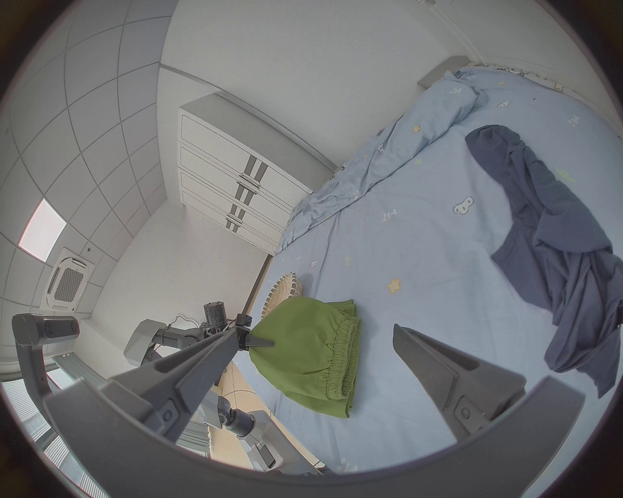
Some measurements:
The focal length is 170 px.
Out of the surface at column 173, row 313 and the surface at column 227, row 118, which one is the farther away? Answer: The surface at column 173, row 313.
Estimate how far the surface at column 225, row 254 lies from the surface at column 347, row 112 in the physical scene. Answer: 10.7 ft.
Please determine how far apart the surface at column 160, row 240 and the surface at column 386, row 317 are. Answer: 13.7 ft.
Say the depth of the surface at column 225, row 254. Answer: 10.9 ft.
